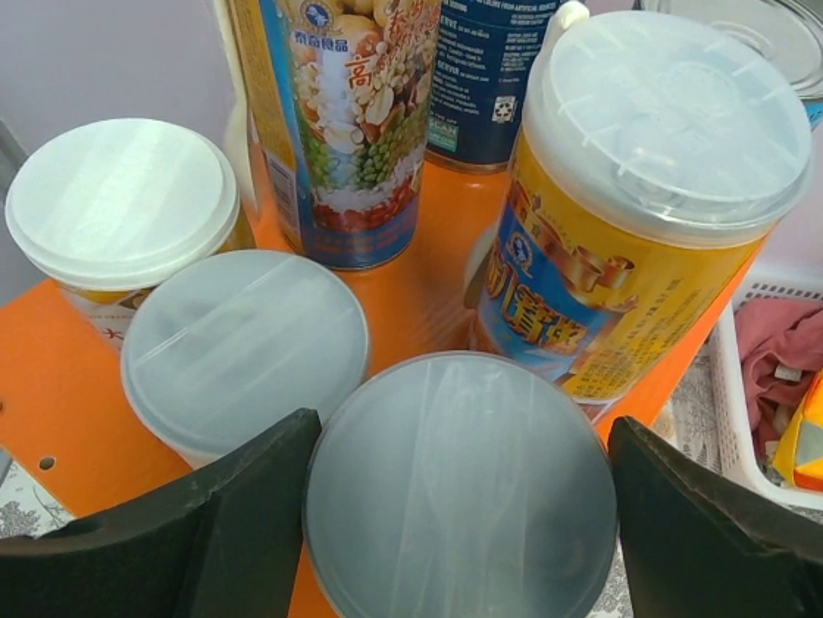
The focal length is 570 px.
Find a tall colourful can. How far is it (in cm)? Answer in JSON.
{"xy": [665, 153], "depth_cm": 11.6}
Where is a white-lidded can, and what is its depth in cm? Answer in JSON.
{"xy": [122, 200], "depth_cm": 17.4}
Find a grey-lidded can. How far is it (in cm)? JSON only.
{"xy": [801, 34], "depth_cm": 20.8}
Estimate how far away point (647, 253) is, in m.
0.122
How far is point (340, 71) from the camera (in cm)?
17.1
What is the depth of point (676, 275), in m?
0.128
